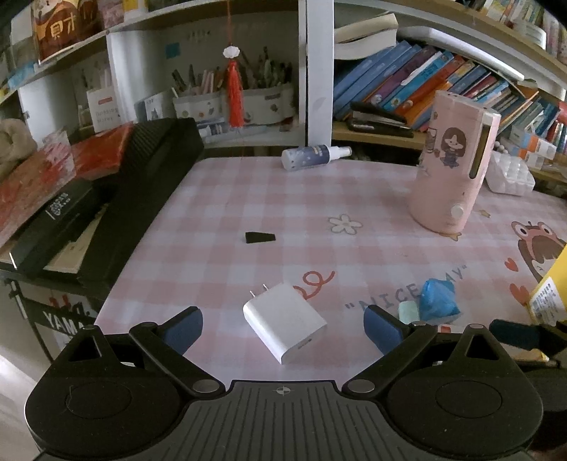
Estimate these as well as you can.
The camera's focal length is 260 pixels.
Where in the image do you see the white charger, and how far from the camera (in m)?
285,328, 0.18 m
I'd like to know the distance between the surface at 173,212 and the surface at 268,351. No need to be exact. Tell me briefly.
Best guess: 0.23 m.
